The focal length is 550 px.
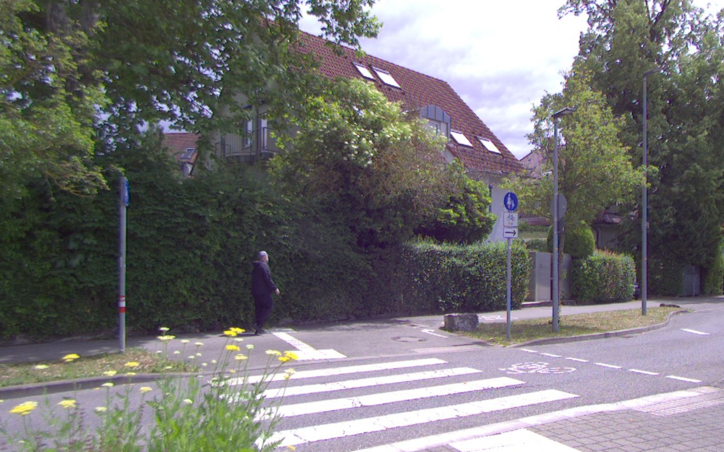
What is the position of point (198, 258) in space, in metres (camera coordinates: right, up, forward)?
(-3.47, -0.68, 12.37)

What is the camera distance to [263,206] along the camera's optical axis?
13104 mm

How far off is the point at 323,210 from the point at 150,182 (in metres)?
4.22

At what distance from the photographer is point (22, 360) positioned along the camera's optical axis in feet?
28.0

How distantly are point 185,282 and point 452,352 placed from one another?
6016mm

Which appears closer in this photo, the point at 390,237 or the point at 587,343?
the point at 587,343

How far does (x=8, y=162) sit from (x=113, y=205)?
369 centimetres

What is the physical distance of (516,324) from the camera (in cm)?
1304

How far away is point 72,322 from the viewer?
434 inches

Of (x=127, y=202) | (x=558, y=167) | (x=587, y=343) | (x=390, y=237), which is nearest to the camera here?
(x=587, y=343)

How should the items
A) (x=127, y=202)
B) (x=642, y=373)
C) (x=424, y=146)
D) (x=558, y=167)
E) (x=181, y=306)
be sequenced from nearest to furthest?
(x=642, y=373) < (x=127, y=202) < (x=181, y=306) < (x=558, y=167) < (x=424, y=146)

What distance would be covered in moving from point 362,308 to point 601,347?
7135mm

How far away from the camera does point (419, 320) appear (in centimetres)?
1419

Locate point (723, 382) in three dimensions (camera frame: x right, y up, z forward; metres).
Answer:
(4.70, -1.94, 6.62)

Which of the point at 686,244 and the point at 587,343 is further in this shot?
the point at 686,244

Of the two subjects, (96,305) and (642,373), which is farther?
(96,305)

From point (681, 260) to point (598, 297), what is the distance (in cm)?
1017

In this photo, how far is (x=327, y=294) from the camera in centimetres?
1478

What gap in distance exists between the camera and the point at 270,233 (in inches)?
524

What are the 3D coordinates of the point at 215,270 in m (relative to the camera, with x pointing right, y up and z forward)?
(-3.21, -0.96, 12.68)

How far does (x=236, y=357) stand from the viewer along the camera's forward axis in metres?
8.70

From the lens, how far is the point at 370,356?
9102mm

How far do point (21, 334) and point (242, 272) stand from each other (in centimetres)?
407
